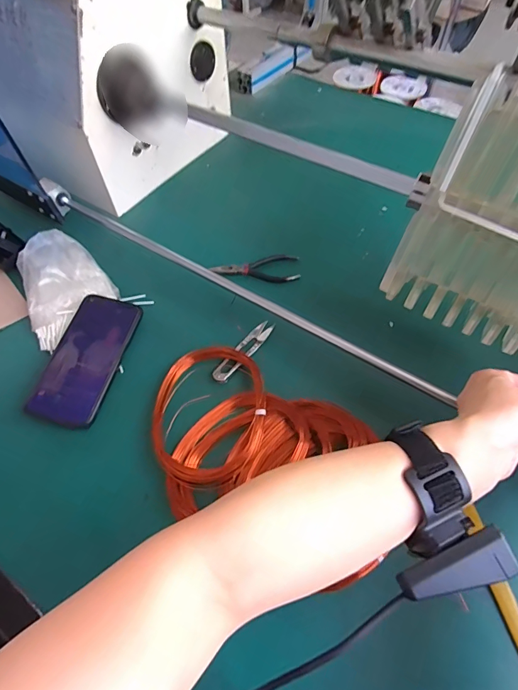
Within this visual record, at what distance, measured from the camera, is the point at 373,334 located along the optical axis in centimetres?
50.0

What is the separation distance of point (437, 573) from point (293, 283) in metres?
0.38

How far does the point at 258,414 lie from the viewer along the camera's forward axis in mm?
411

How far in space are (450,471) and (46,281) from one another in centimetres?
50.7

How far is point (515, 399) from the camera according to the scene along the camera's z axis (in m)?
0.27

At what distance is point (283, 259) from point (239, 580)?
43.8 cm

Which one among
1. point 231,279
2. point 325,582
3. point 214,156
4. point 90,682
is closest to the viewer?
point 90,682

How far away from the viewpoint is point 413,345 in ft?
1.55

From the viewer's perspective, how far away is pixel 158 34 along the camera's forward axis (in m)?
0.55

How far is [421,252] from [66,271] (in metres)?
0.45

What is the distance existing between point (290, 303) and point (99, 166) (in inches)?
13.52

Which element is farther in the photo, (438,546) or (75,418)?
(75,418)

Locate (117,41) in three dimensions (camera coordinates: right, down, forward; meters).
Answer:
(-0.183, -0.394, 0.507)

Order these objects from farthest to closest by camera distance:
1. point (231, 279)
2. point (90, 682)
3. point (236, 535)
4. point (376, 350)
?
point (231, 279) → point (376, 350) → point (236, 535) → point (90, 682)

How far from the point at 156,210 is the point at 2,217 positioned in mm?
348

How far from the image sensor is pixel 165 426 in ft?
1.36

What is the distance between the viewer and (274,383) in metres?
0.45

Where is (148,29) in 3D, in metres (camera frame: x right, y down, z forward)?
(-0.151, -0.431, 0.533)

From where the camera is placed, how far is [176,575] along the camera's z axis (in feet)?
0.61

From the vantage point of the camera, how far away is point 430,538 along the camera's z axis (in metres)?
0.24

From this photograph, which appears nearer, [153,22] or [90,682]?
[90,682]

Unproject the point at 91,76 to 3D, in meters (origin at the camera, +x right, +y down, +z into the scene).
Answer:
(-0.214, -0.343, 0.498)
